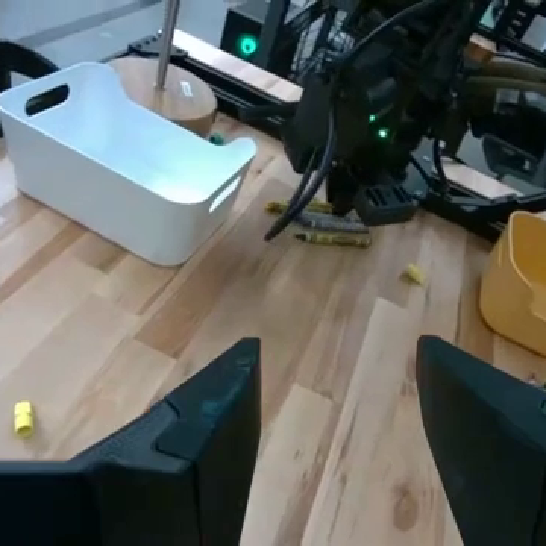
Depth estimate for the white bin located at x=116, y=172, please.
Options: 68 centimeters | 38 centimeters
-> 38 centimeters
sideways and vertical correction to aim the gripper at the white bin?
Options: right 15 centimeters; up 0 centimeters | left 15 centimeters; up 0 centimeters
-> left 15 centimeters; up 0 centimeters
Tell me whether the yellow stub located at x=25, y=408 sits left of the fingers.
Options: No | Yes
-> Yes
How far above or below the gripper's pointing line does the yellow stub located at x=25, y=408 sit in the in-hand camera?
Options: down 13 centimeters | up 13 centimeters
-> down 13 centimeters
